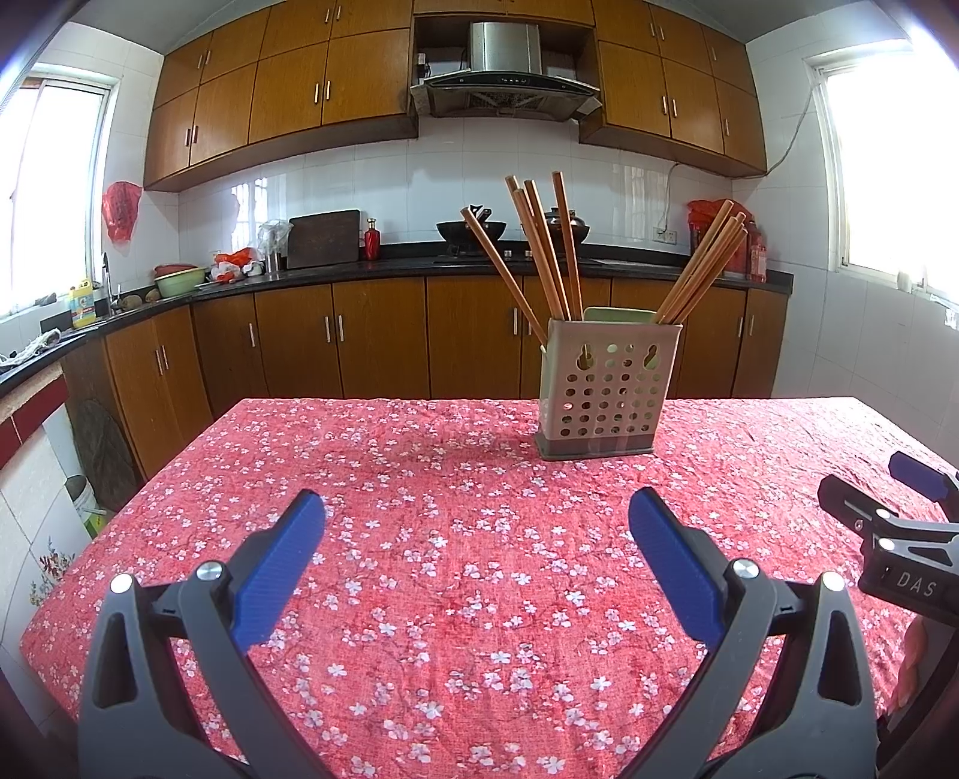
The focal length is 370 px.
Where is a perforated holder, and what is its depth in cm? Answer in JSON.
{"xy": [607, 366], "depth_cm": 32.2}
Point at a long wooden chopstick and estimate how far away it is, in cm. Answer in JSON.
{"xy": [534, 190], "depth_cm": 22.9}
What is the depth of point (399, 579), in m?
0.220
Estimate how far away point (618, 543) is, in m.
0.247
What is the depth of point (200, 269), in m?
1.583
